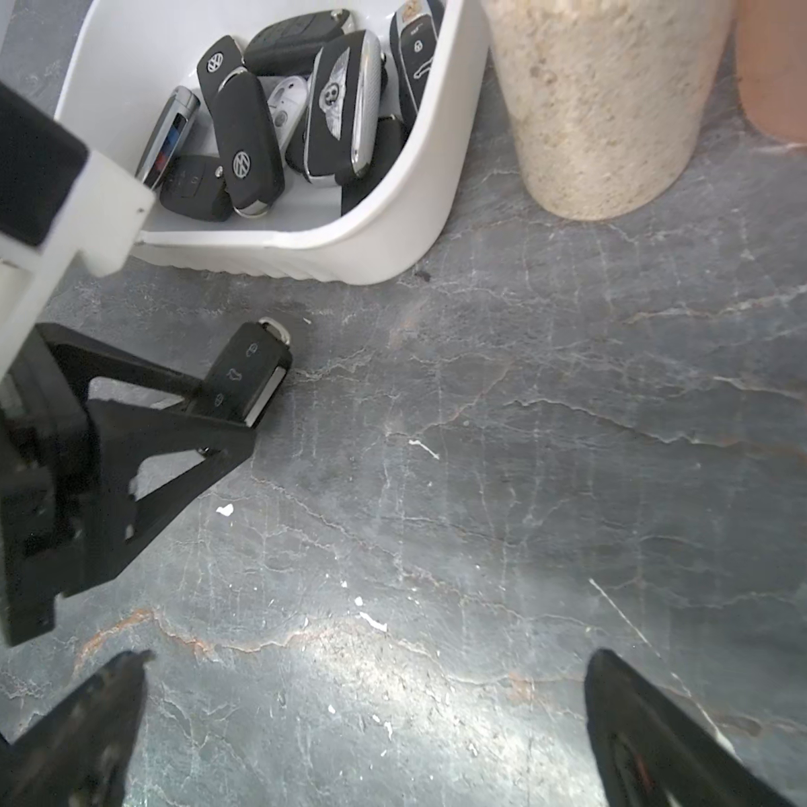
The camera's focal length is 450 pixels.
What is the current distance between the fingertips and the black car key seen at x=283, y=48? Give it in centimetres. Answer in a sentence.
Measured at the fingertips, my distance to the black car key seen at x=283, y=48 is 28.4 centimetres.

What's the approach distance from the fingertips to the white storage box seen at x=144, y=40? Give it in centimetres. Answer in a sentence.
Looking down the gripper's axis, the fingertips are behind the white storage box seen at x=144, y=40 by 29.0 centimetres.

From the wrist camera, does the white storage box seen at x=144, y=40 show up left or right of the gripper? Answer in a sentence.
Horizontally, the white storage box seen at x=144, y=40 is offset from the gripper to the left.

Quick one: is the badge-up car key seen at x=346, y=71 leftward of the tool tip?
Yes

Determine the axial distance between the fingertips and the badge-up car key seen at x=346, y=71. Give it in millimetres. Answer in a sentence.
Depth-wise, along the approach, the badge-up car key seen at x=346, y=71 lies in front of the fingers by 192 millimetres.

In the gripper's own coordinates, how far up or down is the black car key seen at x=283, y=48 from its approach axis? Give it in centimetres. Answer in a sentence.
The up/down move of the end effector in its own frame that lines it up with the black car key seen at x=283, y=48 is 14.0 centimetres up.

